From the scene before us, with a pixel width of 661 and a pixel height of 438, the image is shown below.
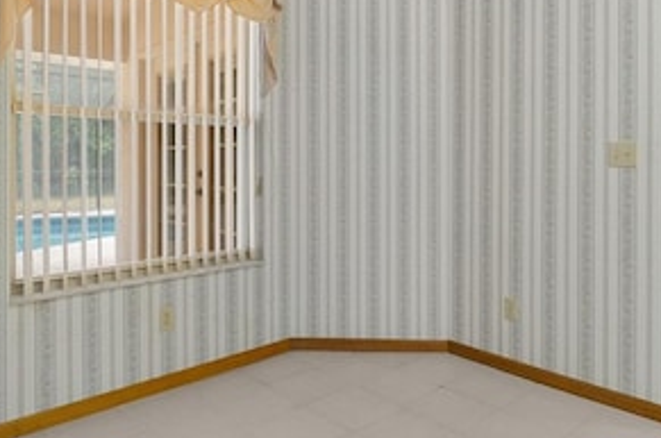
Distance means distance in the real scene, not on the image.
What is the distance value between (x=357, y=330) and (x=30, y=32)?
7.51 ft

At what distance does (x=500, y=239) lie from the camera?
3.01m

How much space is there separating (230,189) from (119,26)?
102 centimetres

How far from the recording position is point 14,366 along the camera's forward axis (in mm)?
2430

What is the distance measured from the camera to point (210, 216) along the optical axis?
10.1 ft

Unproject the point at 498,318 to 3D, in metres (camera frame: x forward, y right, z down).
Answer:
(3.05, 0.93, 0.53)

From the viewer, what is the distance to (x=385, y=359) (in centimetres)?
324

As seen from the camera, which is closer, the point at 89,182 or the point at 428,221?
the point at 89,182

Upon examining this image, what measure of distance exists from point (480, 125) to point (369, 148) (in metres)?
0.66

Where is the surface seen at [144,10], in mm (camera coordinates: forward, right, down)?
(2698, -912, -1052)

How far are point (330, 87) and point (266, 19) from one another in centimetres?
54

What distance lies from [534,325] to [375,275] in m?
0.94

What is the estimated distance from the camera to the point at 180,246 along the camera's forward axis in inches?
117

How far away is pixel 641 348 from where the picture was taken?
244 centimetres

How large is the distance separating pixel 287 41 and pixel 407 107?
31.9 inches

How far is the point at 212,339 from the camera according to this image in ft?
10.1

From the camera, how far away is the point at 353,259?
3.35 metres

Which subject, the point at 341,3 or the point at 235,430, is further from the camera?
the point at 341,3

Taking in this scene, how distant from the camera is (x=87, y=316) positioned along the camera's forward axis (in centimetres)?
261

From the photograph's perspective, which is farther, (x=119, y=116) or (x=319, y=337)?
(x=319, y=337)

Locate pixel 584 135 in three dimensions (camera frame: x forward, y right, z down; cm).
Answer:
(255, 123, -42)
